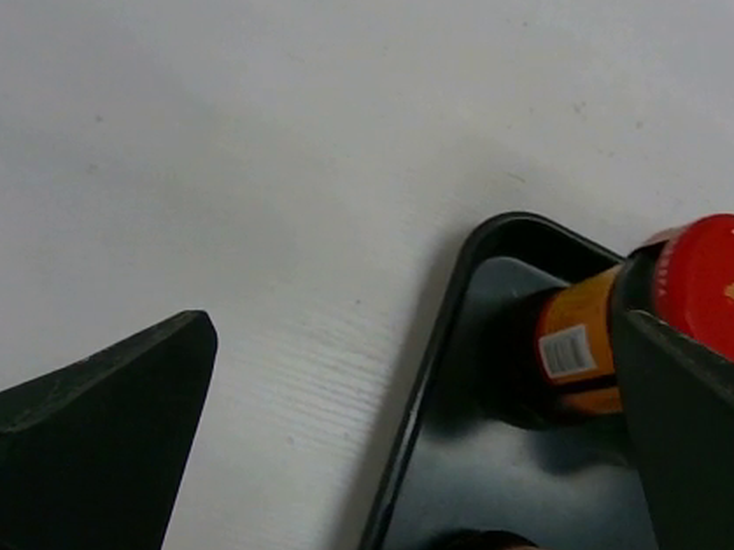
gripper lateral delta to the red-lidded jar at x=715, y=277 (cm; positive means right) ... 10
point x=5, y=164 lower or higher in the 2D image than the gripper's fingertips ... higher
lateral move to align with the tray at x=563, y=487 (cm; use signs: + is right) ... 7
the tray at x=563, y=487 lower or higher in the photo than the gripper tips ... lower
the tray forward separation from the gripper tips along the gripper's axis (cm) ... 4
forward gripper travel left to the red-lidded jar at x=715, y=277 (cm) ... 5
